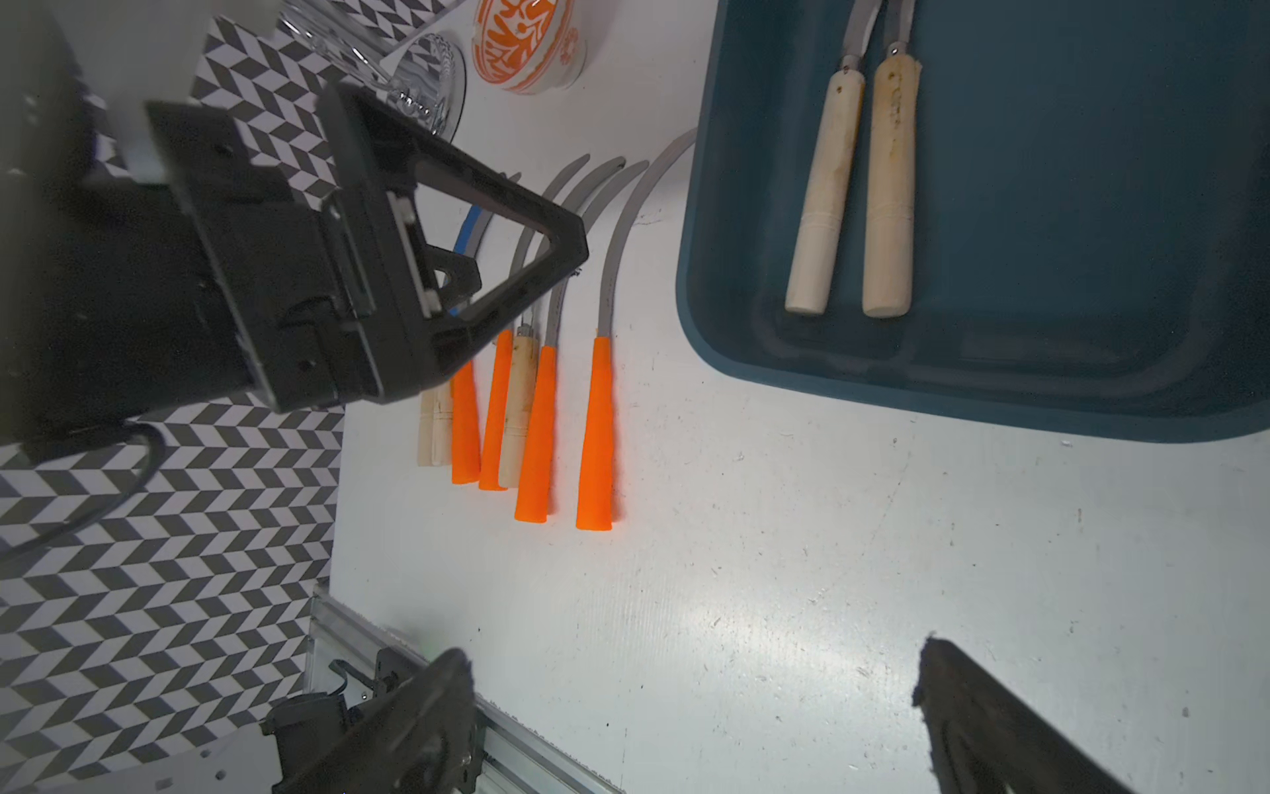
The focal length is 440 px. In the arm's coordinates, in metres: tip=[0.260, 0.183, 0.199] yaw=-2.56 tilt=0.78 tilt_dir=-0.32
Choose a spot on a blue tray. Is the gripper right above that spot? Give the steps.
Blue tray: at (1087, 321)
Where the gripper would land: (837, 538)
Error right in the picture ≈ 0.114 m
Error up in the picture ≈ 0.101 m
Picture right, in the arm's axes = (cos(yaw), sin(yaw)) = (cos(-2.56), sin(-2.56)) = (-0.836, -0.549)
Picture up, in the arm's axes = (-sin(yaw), cos(yaw)) = (0.549, -0.836)
Move = error right × picture right + error up × picture up = 0.114 × (-0.836, -0.549) + 0.101 × (0.549, -0.836) = (-0.040, -0.147) m
New position = tip + move = (0.260, 0.183) + (-0.040, -0.147) = (0.220, 0.036) m
Distance to move = √((-0.040)² + (-0.147)²) = 0.152 m
Lined up (within 0.02 m)? 0.152 ≥ 0.02, so no
